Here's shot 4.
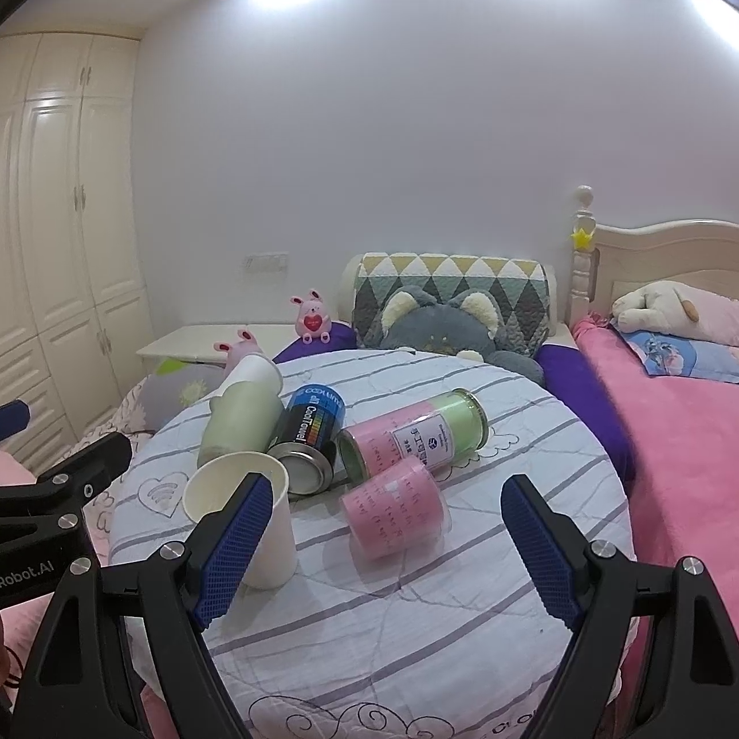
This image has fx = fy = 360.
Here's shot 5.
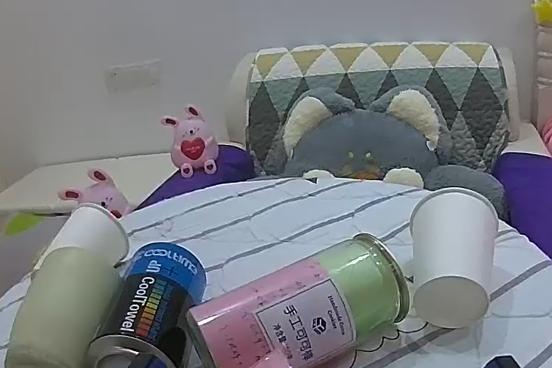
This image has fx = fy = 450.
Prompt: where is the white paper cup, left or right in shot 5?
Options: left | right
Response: right

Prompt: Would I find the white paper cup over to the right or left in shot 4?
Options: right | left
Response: left

